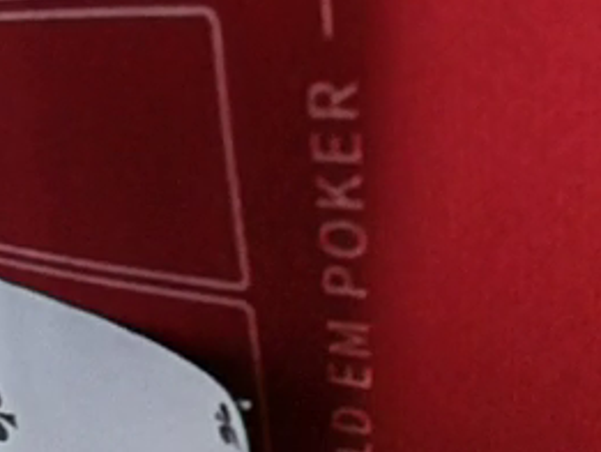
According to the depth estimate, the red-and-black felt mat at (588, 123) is 7 cm from the camera.
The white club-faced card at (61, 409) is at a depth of 12 cm.
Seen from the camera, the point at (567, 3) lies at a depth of 7 cm.
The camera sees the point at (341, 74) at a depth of 8 cm.
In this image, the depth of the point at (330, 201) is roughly 9 cm.
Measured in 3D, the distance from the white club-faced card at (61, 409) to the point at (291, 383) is 4 cm.
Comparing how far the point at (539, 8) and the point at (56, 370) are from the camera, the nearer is the point at (539, 8).
